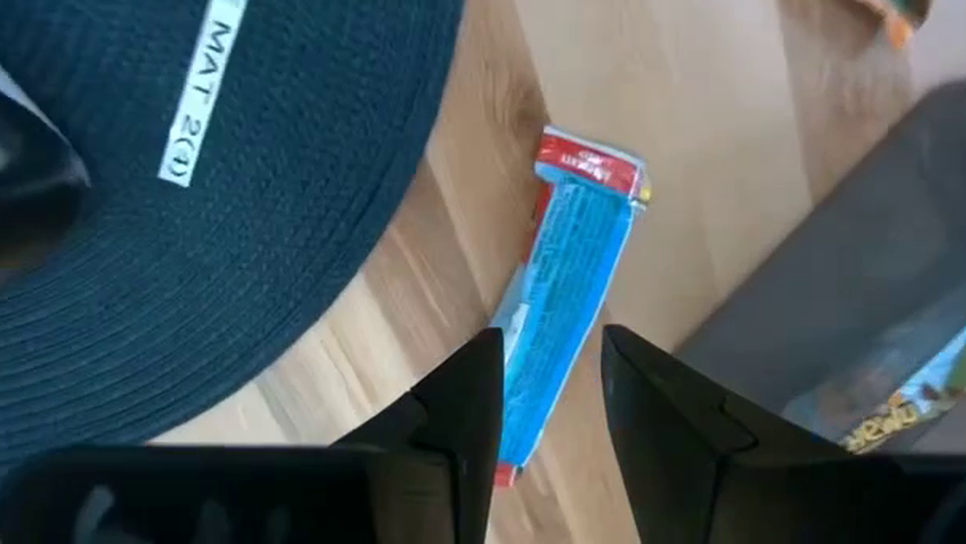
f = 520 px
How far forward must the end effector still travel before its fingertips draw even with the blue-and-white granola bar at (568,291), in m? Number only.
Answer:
0.060
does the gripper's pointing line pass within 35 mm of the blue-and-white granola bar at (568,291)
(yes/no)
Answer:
yes
